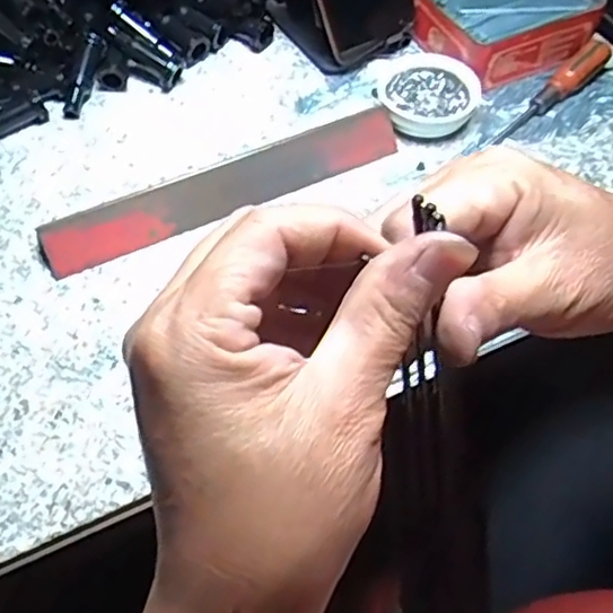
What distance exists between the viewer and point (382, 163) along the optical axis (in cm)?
52.8

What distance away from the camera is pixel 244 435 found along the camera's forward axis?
165 mm

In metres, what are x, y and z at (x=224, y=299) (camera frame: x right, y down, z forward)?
(-0.020, -0.002, 0.169)

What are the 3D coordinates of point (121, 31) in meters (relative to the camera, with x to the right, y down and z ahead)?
(-0.151, -0.224, 0.557)

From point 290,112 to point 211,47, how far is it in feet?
0.32

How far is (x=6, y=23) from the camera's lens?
0.53 m

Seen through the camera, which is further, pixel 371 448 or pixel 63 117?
pixel 63 117

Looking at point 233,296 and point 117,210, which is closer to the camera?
point 233,296

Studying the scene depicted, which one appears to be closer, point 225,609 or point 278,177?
point 225,609

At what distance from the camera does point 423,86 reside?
55.0 centimetres

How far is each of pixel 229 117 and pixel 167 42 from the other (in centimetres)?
9.2

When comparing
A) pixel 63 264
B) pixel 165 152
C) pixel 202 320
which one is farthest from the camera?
pixel 165 152

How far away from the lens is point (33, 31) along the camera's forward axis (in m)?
0.54

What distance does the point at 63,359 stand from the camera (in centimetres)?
43.1

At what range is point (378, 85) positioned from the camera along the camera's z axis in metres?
0.56

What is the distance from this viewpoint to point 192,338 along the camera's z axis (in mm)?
165

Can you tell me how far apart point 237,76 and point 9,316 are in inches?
10.70

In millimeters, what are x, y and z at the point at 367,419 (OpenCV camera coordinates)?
(15, 28, 178)

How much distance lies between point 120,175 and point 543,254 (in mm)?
359

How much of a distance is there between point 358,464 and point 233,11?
1.643 feet

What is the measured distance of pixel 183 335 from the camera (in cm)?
16.6

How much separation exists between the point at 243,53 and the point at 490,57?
20.0 cm

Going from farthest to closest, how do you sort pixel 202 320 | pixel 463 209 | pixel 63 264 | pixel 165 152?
1. pixel 165 152
2. pixel 63 264
3. pixel 463 209
4. pixel 202 320
